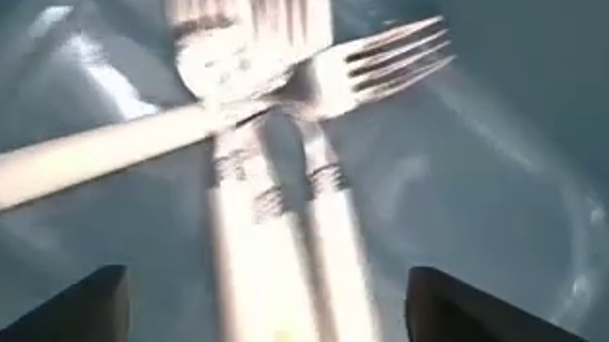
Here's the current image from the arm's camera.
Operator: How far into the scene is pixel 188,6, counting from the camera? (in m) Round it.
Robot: Maybe 0.19 metres.
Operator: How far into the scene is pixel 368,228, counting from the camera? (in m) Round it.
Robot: Maybe 0.20 metres.
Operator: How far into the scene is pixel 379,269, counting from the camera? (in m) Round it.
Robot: Maybe 0.20 metres.
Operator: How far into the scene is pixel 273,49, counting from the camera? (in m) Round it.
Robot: Maybe 0.20 metres.
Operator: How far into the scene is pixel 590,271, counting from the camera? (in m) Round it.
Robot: Maybe 0.22 metres.
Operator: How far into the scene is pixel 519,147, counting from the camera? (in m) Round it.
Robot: Maybe 0.22 metres.
